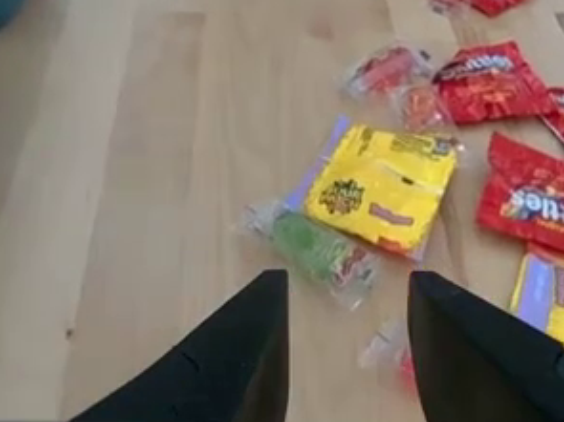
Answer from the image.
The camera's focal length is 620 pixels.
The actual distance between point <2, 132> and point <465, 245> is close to 10.5 inches.
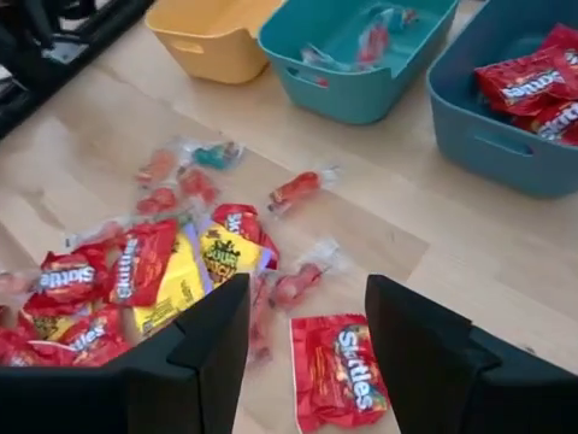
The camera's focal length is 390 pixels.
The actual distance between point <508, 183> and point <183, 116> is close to 14.0 inches.
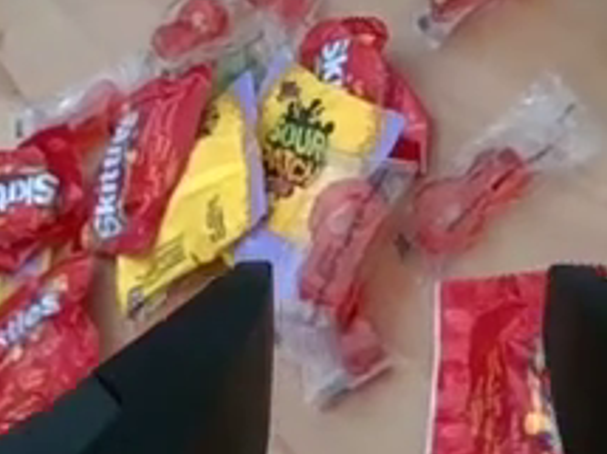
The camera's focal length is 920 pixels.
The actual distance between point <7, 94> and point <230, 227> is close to 8.9 inches.
